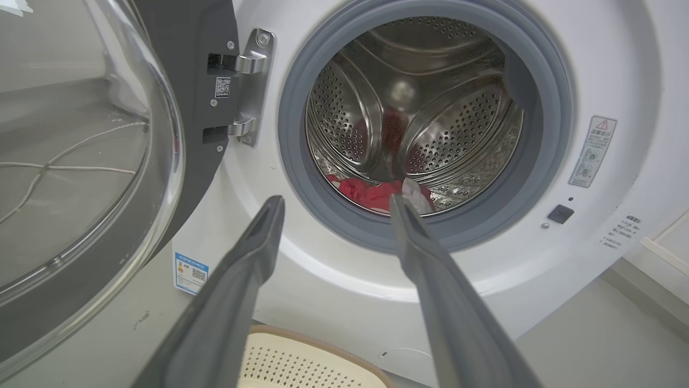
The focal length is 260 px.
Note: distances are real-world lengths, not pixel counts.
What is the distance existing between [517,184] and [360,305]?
1.012ft

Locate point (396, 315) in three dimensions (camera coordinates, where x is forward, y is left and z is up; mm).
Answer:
(454, -93, -219)

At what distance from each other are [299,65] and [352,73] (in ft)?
1.239

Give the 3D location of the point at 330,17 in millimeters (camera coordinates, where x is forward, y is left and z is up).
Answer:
(277, 12, 179)

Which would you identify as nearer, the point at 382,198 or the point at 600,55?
the point at 600,55

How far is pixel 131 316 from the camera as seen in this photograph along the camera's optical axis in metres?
0.506

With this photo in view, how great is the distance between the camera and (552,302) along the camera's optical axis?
379 mm

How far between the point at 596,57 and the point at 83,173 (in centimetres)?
47.6

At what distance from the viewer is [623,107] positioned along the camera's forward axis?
25.8 cm

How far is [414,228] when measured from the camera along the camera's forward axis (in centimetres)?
8.6

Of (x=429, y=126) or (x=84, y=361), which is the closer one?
(x=84, y=361)

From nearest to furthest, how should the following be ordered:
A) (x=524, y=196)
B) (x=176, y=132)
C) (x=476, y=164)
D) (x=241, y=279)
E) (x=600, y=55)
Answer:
(x=241, y=279), (x=176, y=132), (x=600, y=55), (x=524, y=196), (x=476, y=164)

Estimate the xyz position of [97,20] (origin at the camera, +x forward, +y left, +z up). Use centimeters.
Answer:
(16.5, 16.0, 11.0)

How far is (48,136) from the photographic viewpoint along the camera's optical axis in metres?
0.184

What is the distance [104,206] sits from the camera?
0.240 meters

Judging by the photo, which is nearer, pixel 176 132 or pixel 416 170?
pixel 176 132

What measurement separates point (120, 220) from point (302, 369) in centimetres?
39.3

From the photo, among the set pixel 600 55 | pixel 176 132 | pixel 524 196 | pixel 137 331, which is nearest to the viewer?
pixel 176 132

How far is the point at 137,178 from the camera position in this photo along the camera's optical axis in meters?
0.226

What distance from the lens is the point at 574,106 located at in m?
0.270

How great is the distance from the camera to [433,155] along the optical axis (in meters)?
0.732

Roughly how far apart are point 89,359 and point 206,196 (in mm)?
363

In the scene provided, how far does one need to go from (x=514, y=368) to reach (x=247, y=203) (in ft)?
1.298
